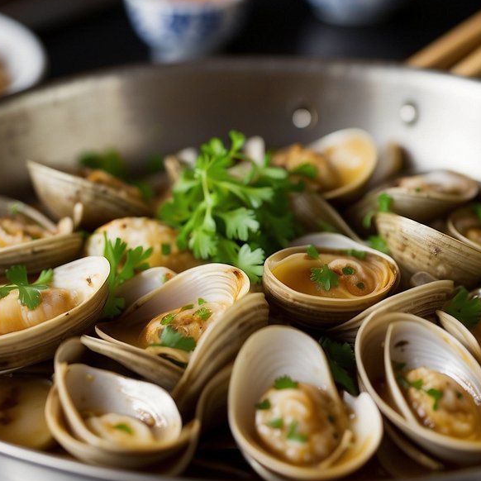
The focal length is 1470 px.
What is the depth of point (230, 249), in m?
0.521
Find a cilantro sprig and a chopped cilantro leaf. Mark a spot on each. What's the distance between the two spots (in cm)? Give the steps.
Cilantro sprig: at (233, 207), depth ≈ 53.4 cm
Chopped cilantro leaf: at (18, 286), depth ≈ 50.1 cm
Offset in the image plane ≈ 7.8 cm
Depth offset = 53.4 - 50.1 = 3.3 cm
Total distance = √(offset in the image plane² + depth offset²) = √(7.8² + 3.3²) = 8.5 cm
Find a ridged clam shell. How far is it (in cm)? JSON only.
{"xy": [16, 341], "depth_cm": 47.6}
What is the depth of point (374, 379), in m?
0.481
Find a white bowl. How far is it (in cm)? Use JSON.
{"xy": [186, 13], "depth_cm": 80.3}
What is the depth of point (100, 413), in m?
0.463
